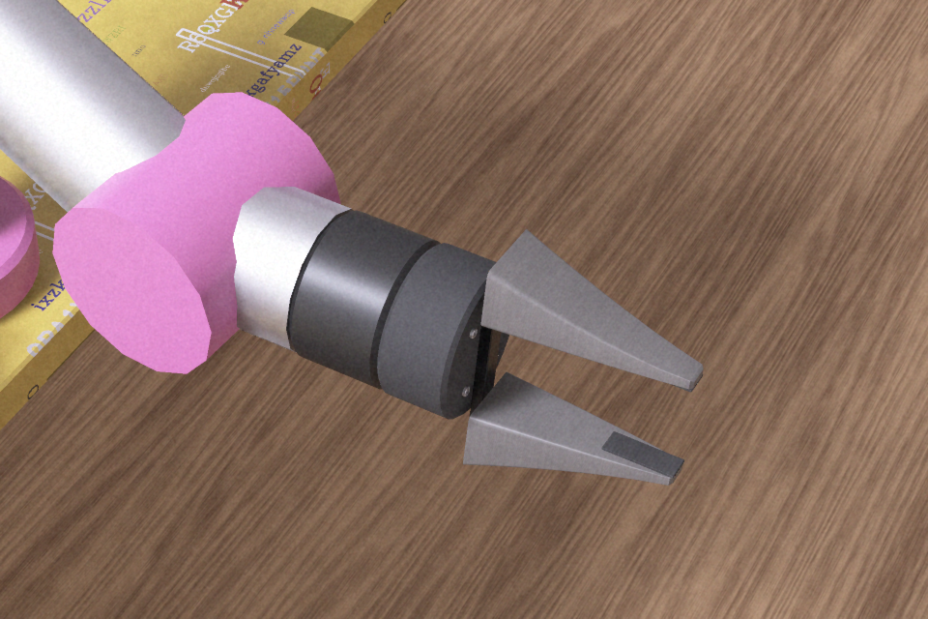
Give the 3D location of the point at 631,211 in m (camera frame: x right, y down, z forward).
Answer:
(0.189, -0.111, 2.423)

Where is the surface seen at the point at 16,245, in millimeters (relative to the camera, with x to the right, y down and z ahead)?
(-253, -36, 1212)

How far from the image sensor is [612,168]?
2475 millimetres

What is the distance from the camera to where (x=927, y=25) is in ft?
8.817

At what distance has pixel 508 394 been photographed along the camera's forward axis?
3.251 ft

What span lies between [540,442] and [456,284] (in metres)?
0.083

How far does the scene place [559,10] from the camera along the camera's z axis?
2694mm

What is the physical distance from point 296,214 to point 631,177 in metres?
1.511

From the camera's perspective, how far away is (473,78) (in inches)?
101.99

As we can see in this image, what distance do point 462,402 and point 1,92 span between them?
26.4 centimetres

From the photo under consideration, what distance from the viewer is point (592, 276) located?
2.344 m

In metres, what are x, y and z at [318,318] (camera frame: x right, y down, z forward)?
(-0.065, 0.004, 0.965)

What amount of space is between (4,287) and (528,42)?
1.514m

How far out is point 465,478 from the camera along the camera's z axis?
212.9 cm

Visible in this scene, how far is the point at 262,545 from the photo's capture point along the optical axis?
2.062 meters

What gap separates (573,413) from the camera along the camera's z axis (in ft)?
3.230

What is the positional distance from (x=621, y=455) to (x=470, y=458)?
7.3 cm

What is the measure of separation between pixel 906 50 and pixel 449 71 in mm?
566
